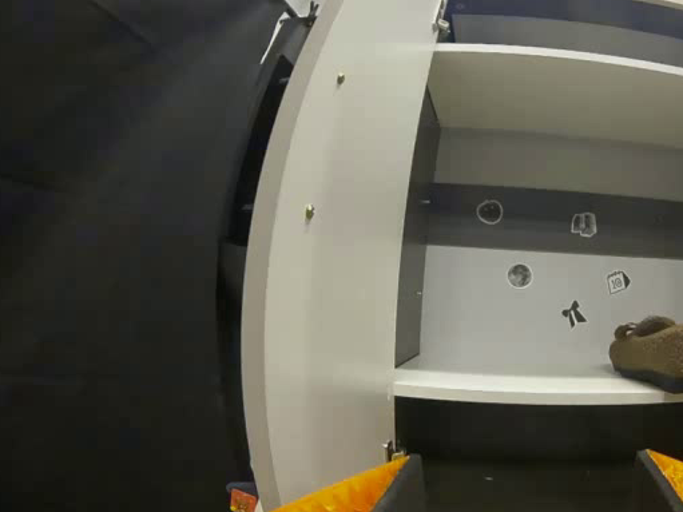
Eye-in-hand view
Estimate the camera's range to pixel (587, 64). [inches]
17.5 in
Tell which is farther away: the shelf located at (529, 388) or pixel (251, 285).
the shelf located at (529, 388)
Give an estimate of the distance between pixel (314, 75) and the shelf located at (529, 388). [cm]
39.4 cm
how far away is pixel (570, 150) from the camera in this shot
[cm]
64.3 cm
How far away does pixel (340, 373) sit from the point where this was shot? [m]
0.301 m
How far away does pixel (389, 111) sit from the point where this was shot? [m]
0.389 m
